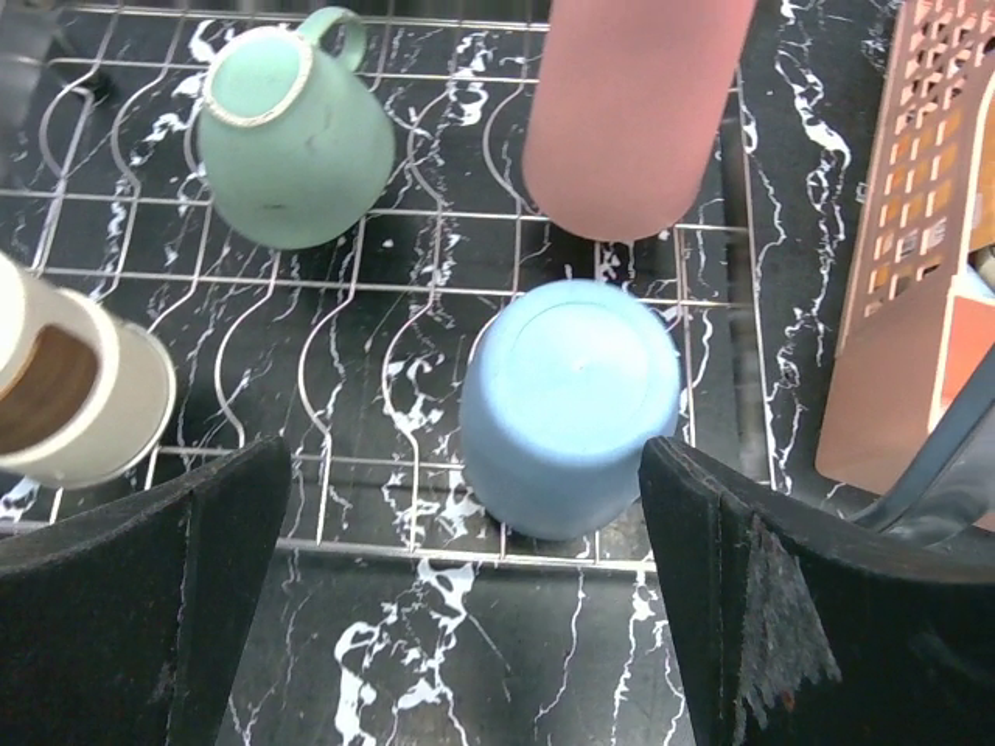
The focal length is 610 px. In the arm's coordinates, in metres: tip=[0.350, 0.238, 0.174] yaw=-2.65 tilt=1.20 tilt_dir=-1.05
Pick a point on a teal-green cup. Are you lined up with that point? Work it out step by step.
Teal-green cup: pixel (296, 139)
Where the gripper would land, going straight down: (474, 470)
Offset right in the image ≈ -0.075 m
Offset up in the image ≈ 0.140 m
Image right, in the arm's axes = (cos(yaw), sin(yaw)) = (cos(-2.65), sin(-2.65)) = (-0.882, -0.472)
Image up, in the arm's axes = (-sin(yaw), cos(yaw)) = (0.472, -0.882)
Move = offset right × image right + offset up × image up = -0.075 × (-0.882, -0.472) + 0.140 × (0.472, -0.882) = (0.132, -0.088) m
New position = tip + move = (0.350, 0.238) + (0.132, -0.088) = (0.482, 0.150) m
Length of the move = √(0.132² + (-0.088)²) = 0.159 m
Lined up (within 0.02 m)? 0.159 ≥ 0.02, so no
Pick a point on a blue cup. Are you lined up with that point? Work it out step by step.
Blue cup: pixel (571, 384)
Where the gripper would land, going straight down: (474, 470)
Offset right in the image ≈ 0.027 m
Offset up in the image ≈ 0.017 m
Image right, in the arm's axes = (cos(yaw), sin(yaw)) = (cos(-2.65), sin(-2.65)) = (-0.882, -0.472)
Image up, in the arm's axes = (-sin(yaw), cos(yaw)) = (0.472, -0.882)
Move = offset right × image right + offset up × image up = 0.027 × (-0.882, -0.472) + 0.017 × (0.472, -0.882) = (-0.016, -0.028) m
New position = tip + move = (0.350, 0.238) + (-0.016, -0.028) = (0.334, 0.210) m
Length of the move = √((-0.016)² + (-0.028)²) = 0.032 m
Lined up (within 0.02 m)? 0.032 ≥ 0.02, so no
